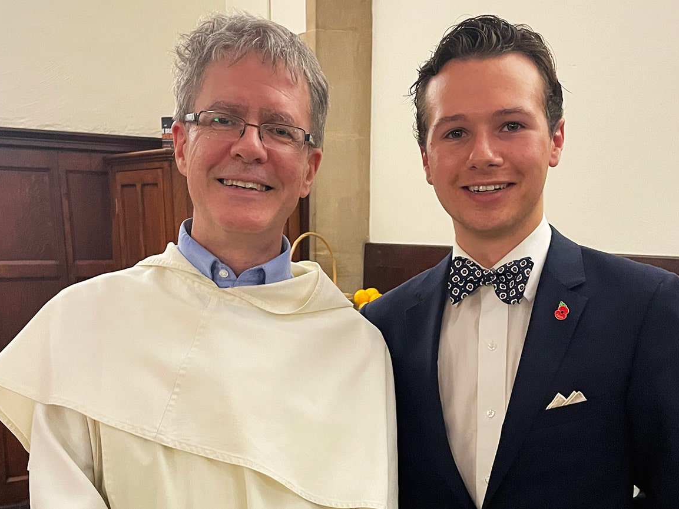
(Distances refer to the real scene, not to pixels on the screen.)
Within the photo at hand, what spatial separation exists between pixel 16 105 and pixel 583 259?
4375 mm

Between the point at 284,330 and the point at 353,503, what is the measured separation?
0.42 m

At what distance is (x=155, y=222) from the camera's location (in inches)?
162

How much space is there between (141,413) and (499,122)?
100cm

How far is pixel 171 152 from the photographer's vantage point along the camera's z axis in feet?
12.7

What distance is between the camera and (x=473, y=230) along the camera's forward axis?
4.54ft

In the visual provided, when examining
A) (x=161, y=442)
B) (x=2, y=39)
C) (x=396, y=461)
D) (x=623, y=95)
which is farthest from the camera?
(x=2, y=39)

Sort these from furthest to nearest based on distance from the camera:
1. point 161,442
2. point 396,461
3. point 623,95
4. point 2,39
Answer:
1. point 2,39
2. point 623,95
3. point 396,461
4. point 161,442

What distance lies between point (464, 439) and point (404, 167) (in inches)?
120

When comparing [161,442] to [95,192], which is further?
[95,192]

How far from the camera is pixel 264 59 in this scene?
1.34 metres

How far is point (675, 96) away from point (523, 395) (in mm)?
2002

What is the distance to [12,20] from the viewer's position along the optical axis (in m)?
4.37

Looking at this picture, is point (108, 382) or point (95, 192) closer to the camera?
point (108, 382)

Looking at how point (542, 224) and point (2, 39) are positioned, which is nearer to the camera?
point (542, 224)

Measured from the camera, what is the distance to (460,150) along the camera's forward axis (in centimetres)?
135

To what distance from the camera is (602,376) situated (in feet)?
4.09

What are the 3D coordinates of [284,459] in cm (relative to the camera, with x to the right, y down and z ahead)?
(-12, 45, 129)

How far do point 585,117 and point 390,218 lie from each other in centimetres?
168

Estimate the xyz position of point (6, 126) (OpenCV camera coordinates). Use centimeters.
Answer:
(-244, -94, 437)

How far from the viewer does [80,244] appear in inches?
183

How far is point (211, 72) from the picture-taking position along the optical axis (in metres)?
1.36

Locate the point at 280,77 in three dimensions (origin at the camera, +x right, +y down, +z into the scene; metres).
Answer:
(-0.13, -0.41, 1.35)
